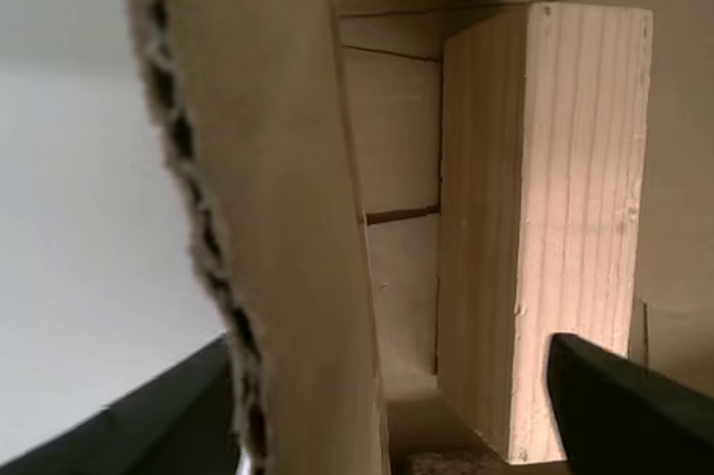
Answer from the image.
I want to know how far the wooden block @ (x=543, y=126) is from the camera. 0.157m
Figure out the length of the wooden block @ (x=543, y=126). 0.123m
